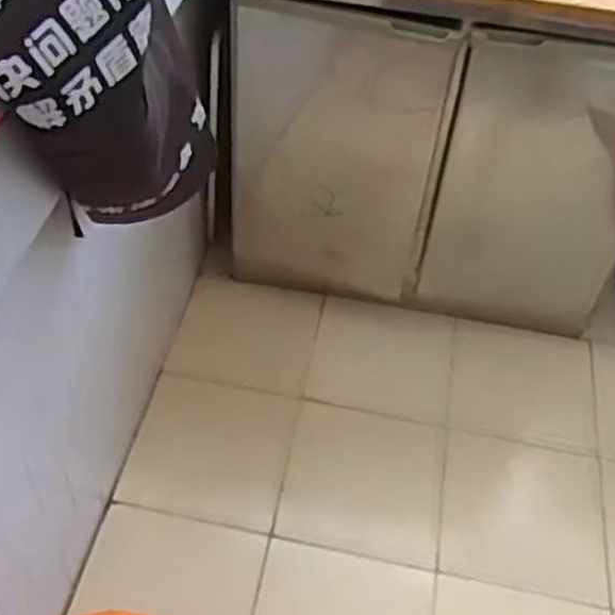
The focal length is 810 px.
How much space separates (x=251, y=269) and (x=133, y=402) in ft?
1.276

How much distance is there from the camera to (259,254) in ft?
5.691

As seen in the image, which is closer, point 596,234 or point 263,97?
point 263,97

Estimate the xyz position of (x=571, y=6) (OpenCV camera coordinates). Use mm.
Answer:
(398, -453, 1199)

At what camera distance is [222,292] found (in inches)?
71.28

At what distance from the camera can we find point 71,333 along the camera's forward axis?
46.50 inches

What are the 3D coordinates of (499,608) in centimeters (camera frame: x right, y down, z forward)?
(33.3, 51.9, 146.4)

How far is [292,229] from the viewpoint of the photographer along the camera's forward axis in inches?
65.97

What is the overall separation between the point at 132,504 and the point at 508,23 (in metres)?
1.059

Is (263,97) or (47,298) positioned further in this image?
(263,97)

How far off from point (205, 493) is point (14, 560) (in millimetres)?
487

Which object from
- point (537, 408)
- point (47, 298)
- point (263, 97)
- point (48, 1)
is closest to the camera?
point (48, 1)

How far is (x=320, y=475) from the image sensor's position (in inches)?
62.62

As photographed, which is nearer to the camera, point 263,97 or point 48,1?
point 48,1

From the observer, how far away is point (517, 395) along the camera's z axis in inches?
66.54

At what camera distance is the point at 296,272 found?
1745mm

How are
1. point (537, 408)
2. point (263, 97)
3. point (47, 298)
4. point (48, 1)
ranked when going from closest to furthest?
1. point (48, 1)
2. point (47, 298)
3. point (263, 97)
4. point (537, 408)

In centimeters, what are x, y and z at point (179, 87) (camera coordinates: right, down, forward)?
(-14.2, -24.3, 88.2)

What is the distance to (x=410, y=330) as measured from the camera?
1770 mm

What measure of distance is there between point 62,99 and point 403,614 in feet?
3.664

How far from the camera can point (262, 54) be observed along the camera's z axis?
146.8 centimetres

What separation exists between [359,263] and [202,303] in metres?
0.360

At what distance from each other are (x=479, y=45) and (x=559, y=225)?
559 millimetres
